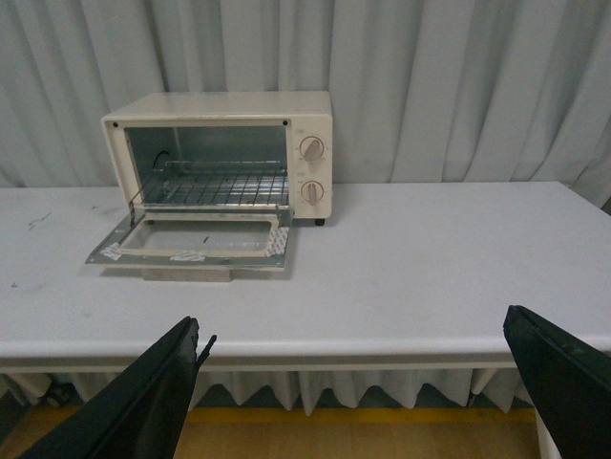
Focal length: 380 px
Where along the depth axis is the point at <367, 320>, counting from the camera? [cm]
about 47.2 centimetres

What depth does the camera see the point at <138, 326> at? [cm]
about 46.0 centimetres

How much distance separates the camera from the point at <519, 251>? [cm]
about 60.9 centimetres

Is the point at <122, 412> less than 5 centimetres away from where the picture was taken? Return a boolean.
false

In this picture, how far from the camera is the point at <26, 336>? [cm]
about 44.9 centimetres

